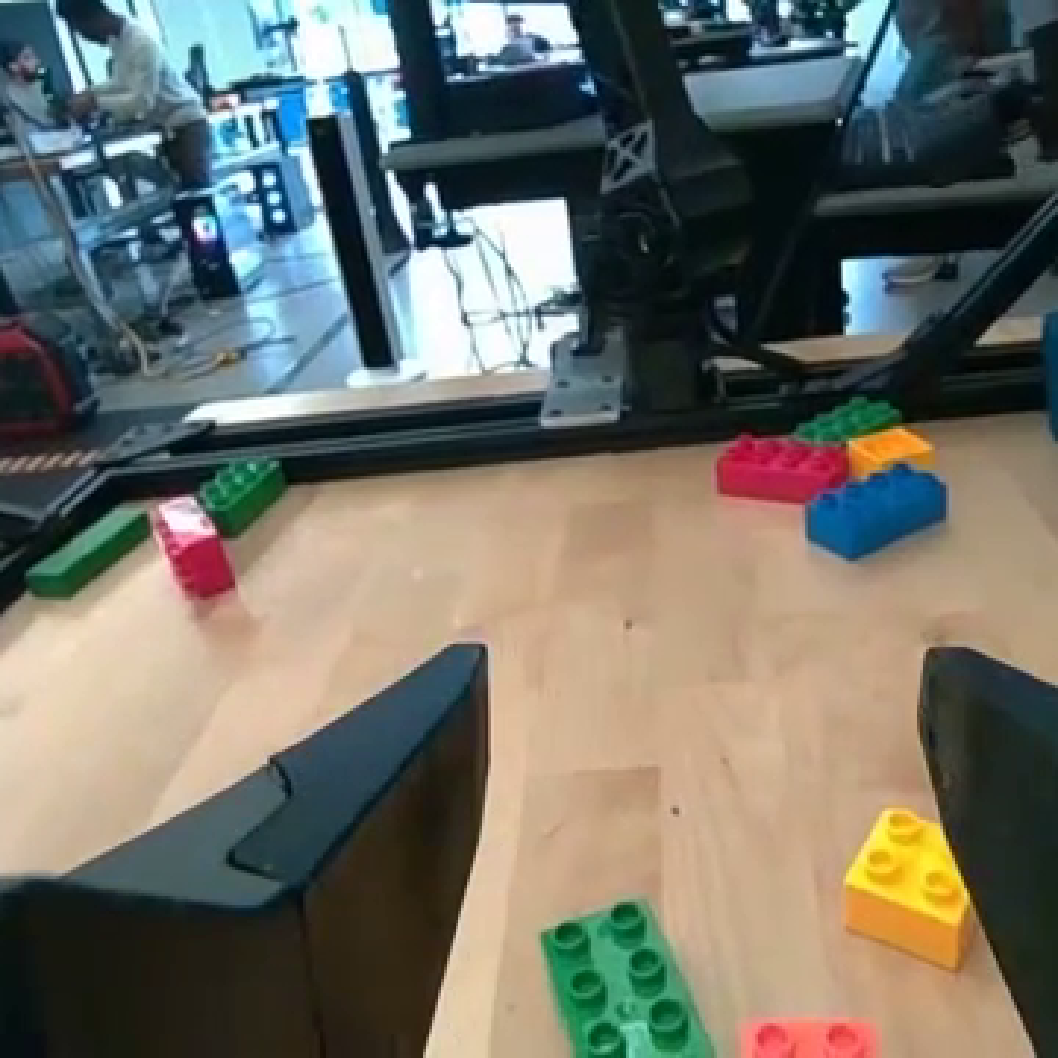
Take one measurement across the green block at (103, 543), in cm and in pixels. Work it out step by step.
Physical span ~ 7.7 cm
Edges: (37, 593), (145, 512)
Apparent span = sqrt((145 - 37)**2 + (593 - 512)**2) = 135 px
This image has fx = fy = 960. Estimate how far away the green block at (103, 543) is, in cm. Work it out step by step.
Depth = focal length * physical span / apparent span = 960 * 7.7 / 135 = 54.8 cm
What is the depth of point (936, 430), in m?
0.56
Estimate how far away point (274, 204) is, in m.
4.94
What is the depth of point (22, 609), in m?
0.50
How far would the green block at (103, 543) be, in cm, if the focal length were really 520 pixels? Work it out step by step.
Depth = focal length * physical span / apparent span = 520 * 7.7 / 135 = 29.7 cm
